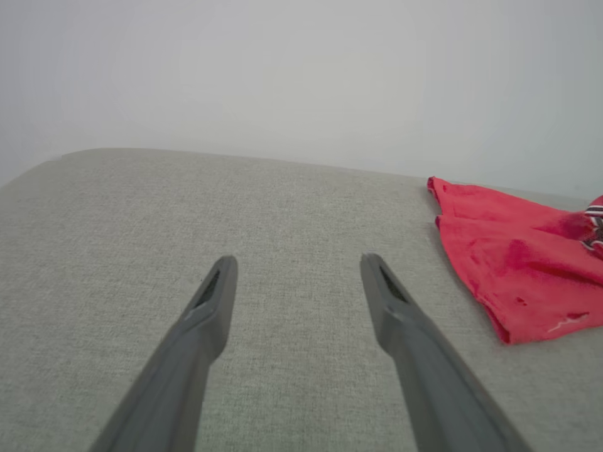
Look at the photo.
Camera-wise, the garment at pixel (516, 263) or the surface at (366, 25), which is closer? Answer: garment at pixel (516, 263)
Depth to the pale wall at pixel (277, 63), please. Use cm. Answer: 47.4
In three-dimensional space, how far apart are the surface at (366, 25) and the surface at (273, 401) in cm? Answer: 48.3
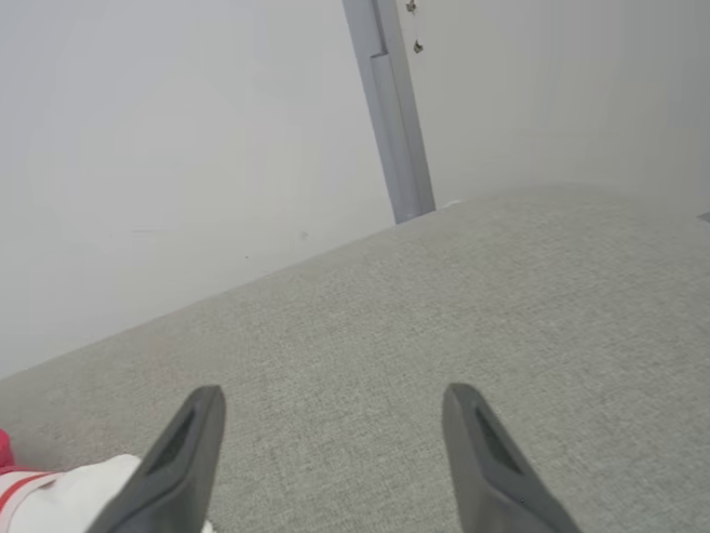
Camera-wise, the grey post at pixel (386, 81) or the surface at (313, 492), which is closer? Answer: surface at (313, 492)
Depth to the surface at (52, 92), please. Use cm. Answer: 44.0
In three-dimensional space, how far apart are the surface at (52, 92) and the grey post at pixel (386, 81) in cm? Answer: 32.5
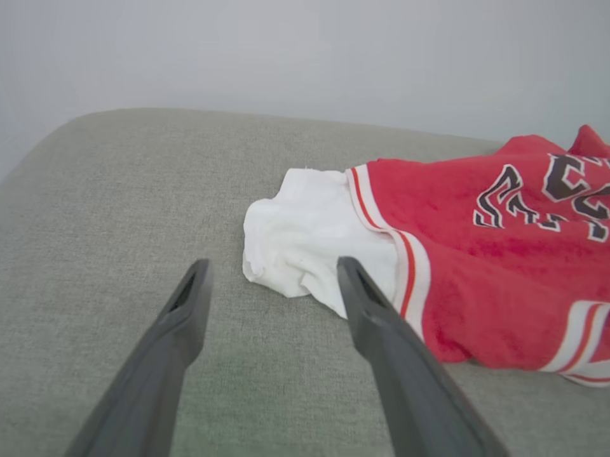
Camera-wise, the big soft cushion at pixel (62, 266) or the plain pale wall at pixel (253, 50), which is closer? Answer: big soft cushion
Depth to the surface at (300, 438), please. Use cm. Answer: 15.2
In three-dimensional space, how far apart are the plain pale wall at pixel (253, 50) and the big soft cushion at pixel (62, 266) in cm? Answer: 37.6
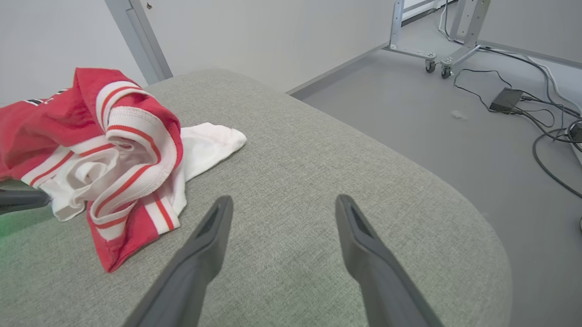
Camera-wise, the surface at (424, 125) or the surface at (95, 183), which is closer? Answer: surface at (95, 183)
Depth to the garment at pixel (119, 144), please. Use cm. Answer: 15.8
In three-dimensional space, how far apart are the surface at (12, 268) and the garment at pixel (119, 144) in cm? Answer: 13.3
